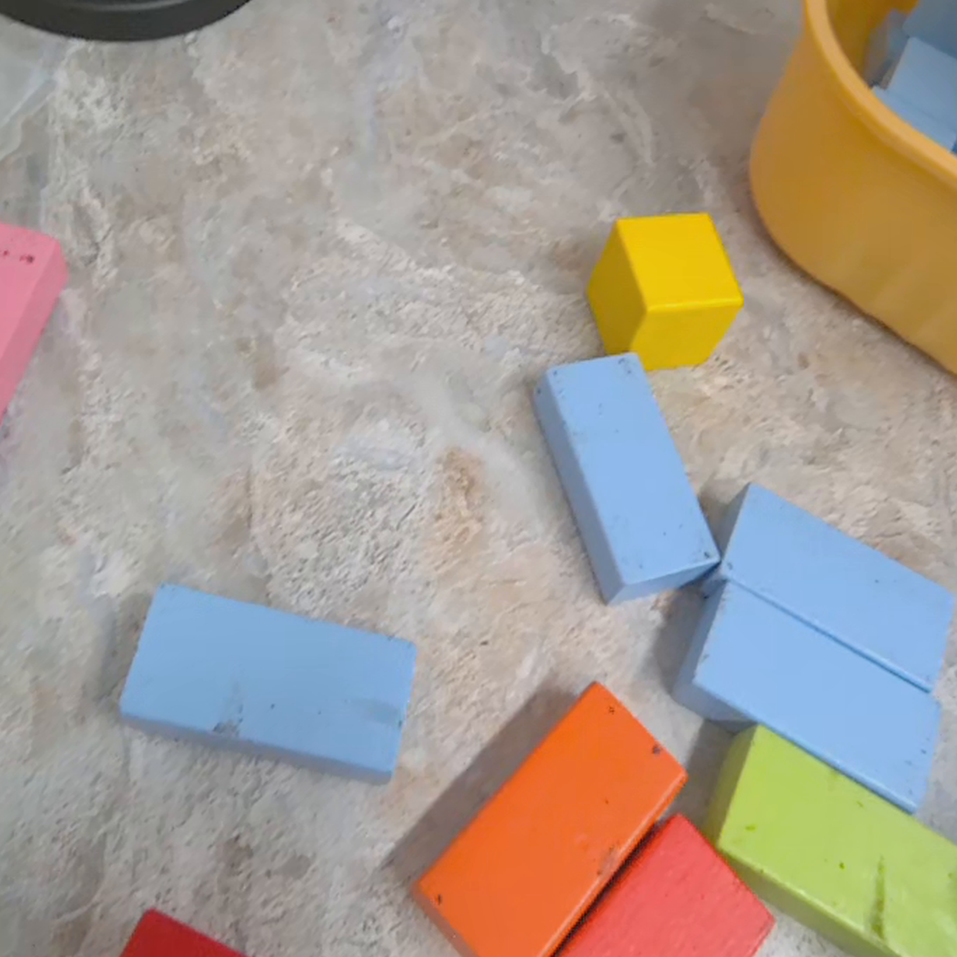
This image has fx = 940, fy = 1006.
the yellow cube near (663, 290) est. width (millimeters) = 40
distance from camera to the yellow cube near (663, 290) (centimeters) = 24.3
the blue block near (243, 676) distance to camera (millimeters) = 198
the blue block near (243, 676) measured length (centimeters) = 5.7
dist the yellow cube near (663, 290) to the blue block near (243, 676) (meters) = 0.136
